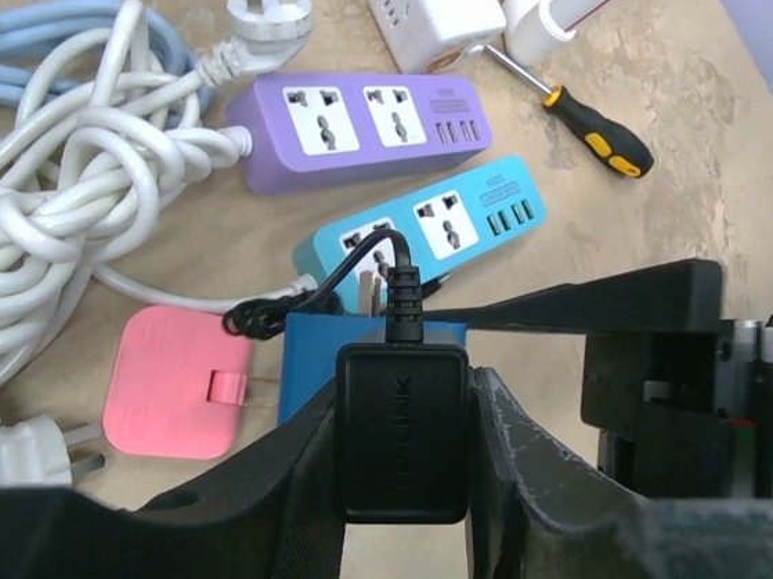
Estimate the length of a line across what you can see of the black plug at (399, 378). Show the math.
True size ≈ 2.7 cm
Edges: (337, 381), (469, 375)
Size in the image = sqrt((469 - 337)^2 + (381 - 375)^2) = 132 px
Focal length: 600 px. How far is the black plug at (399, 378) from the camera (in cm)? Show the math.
Distance = focal length * true size / size in the image = 600 * 2.7 / 132 = 12.3 cm
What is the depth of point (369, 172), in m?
0.315
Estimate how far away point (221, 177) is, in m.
0.307
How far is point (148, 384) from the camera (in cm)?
25.5
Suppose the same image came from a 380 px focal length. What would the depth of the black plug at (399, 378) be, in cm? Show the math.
Distance = focal length * true size / size in the image = 380 * 2.7 / 132 = 7.8 cm
